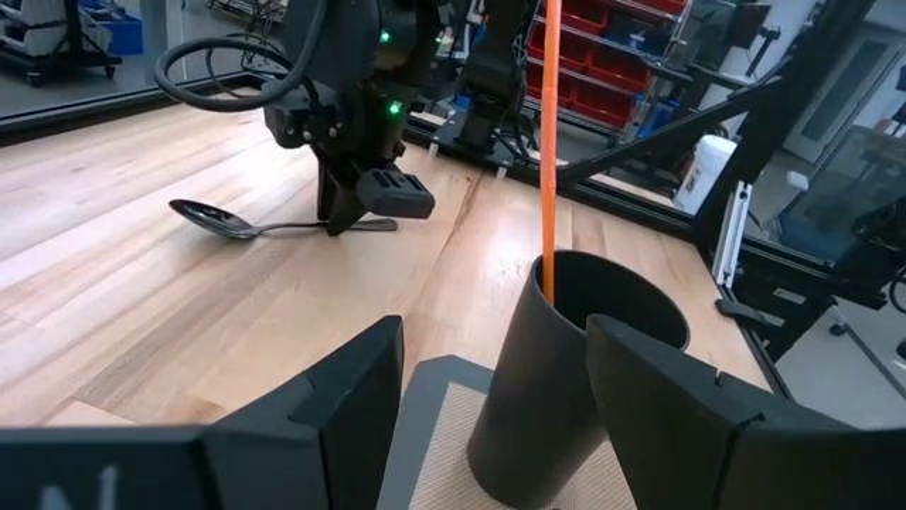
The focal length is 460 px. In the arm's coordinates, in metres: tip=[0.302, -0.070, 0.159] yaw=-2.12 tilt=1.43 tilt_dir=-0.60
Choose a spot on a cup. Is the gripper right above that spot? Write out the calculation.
Cup: pixel (566, 371)
Where the gripper would land: below the image
Gap right in the image ≈ 0.059 m
Gap up in the image ≈ 0.065 m
Image right, in the arm's axes = (cos(yaw), sin(yaw)) = (cos(-2.12), sin(-2.12)) = (-0.522, -0.853)
Image up, in the arm's axes = (-sin(yaw), cos(yaw)) = (0.853, -0.522)
Move = gap right · image right + gap up · image up = 0.059 · (-0.522, -0.853) + 0.065 · (0.853, -0.522) = (0.025, -0.084) m
Target = tip + move = (0.302, -0.070) + (0.025, -0.084) = (0.327, -0.154) m
Length of the move = √(0.025² + (-0.084)²) = 0.088 m
Lined up (within 0.02 m)? 0.088 ≥ 0.02, so no
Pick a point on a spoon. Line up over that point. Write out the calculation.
Spoon: pixel (224, 221)
Where the gripper would land: below the image
Gap right in the image ≈ -0.172 m
Gap up in the image ≈ 0.281 m
Image right, in the arm's axes = (cos(yaw), sin(yaw)) = (cos(-2.12), sin(-2.12)) = (-0.522, -0.853)
Image up, in the arm's axes = (-sin(yaw), cos(yaw)) = (0.853, -0.522)
Move = gap right · image right + gap up · image up = -0.172 · (-0.522, -0.853) + 0.281 · (0.853, -0.522) = (0.329, 0.000) m
Target = tip + move = (0.302, -0.070) + (0.329, 0.000) = (0.631, -0.070) m
Length of the move = √(0.329² + 0.000²) = 0.329 m
Lined up already (within 0.02 m)? 0.329 ≥ 0.02, so no
